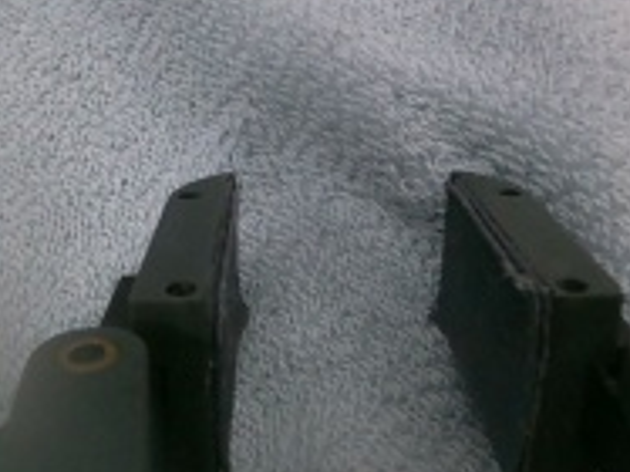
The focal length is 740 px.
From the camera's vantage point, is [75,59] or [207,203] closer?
[207,203]

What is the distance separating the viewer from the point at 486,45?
0.436ft

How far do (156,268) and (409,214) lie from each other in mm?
48

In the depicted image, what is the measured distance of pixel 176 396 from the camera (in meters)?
0.075

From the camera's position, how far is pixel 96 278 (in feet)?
0.364

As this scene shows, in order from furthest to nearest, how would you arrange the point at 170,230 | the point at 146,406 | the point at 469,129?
the point at 469,129 > the point at 170,230 > the point at 146,406

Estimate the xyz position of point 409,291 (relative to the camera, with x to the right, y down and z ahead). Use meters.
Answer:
(0.013, 0.008, 0.107)

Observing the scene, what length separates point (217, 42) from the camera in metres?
0.140

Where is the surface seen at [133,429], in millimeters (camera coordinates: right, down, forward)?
(-15, 16, 61)

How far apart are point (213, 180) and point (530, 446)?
0.181 feet

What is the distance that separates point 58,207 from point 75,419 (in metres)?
0.066

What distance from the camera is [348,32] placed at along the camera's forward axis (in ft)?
0.445

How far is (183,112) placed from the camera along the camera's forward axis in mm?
133

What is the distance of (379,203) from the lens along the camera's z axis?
117 mm

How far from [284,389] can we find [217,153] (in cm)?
4.7

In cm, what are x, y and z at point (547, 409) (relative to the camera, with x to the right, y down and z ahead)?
(2.4, 1.8, 7.8)

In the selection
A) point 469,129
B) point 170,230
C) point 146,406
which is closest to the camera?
point 146,406

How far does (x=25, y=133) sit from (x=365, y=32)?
66mm

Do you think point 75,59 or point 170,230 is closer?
point 170,230

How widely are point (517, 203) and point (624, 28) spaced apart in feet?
0.243

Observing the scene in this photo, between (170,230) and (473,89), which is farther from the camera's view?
(473,89)

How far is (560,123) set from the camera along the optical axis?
0.119 metres

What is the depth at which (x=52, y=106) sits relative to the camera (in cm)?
13.5
